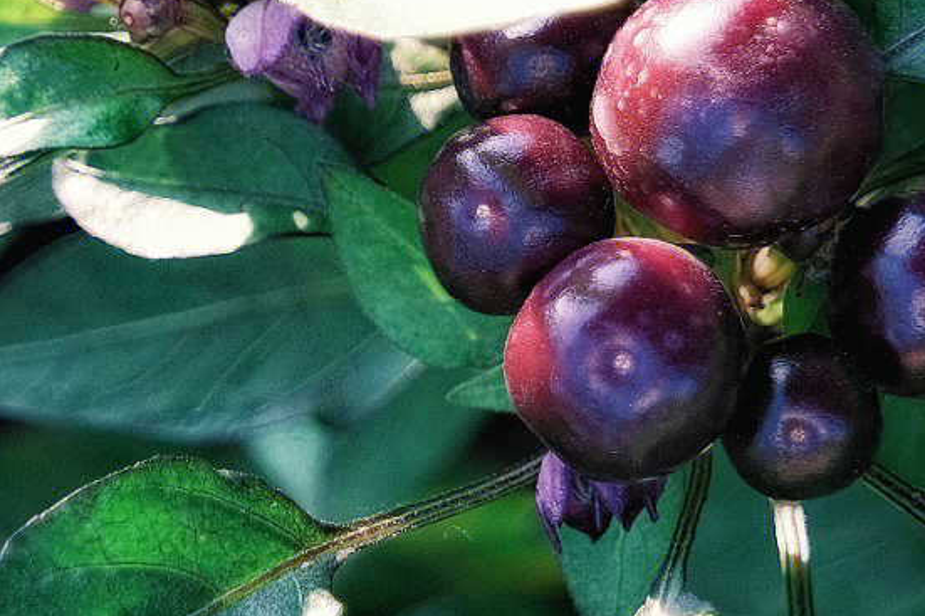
<question>How far does the round purple pepper at 737,104 lie from the point of view of this shot? Use a full sentence.</question>
<answer>The round purple pepper at 737,104 sits 14.0 cm from the camera.</answer>
